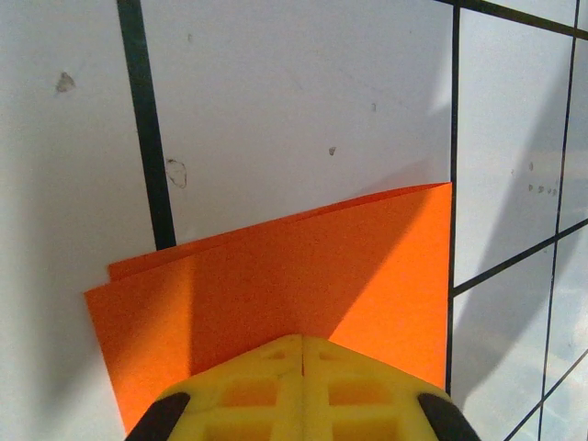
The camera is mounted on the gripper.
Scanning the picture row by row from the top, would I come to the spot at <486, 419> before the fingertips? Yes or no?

No

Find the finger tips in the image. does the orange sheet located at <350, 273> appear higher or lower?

Higher

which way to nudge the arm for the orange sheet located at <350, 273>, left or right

Right

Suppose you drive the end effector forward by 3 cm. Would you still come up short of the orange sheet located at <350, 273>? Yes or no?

No

